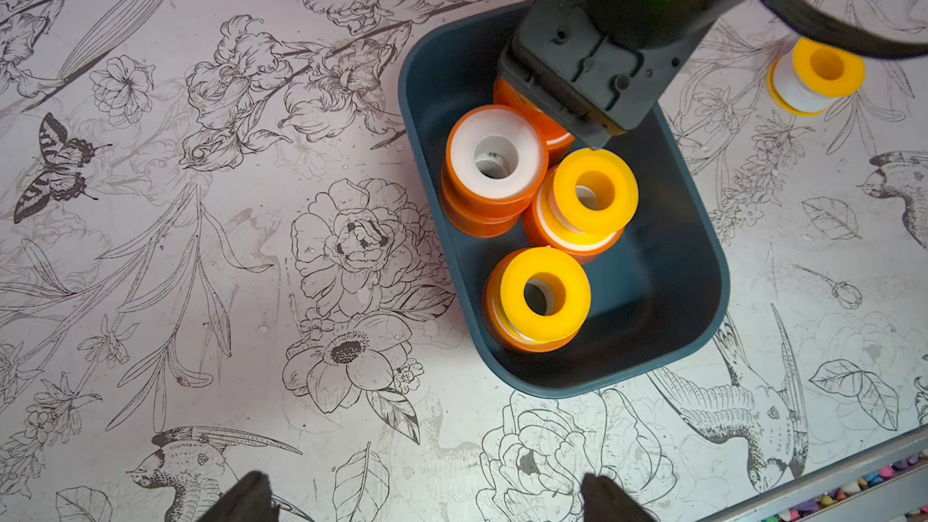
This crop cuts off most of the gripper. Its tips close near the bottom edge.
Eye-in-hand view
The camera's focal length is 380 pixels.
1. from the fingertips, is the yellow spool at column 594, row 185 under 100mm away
No
